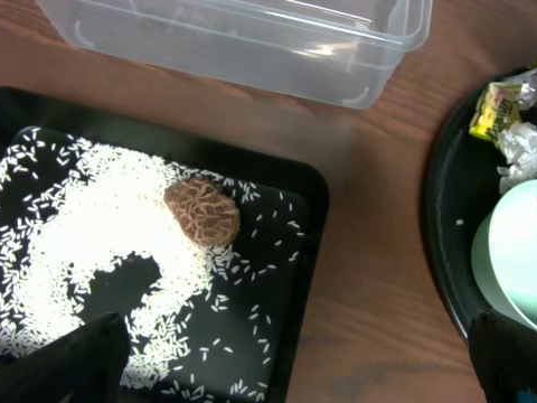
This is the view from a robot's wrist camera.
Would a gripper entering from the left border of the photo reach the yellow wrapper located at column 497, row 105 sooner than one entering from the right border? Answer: no
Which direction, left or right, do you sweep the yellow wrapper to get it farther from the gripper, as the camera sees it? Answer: right
